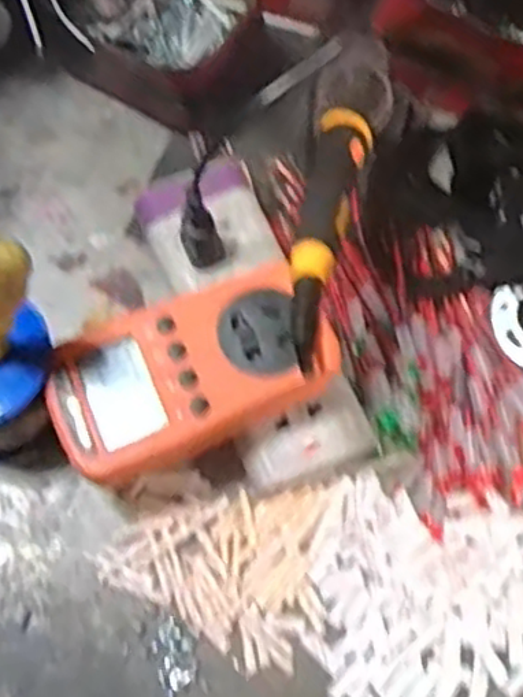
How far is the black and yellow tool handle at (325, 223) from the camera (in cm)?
33.6
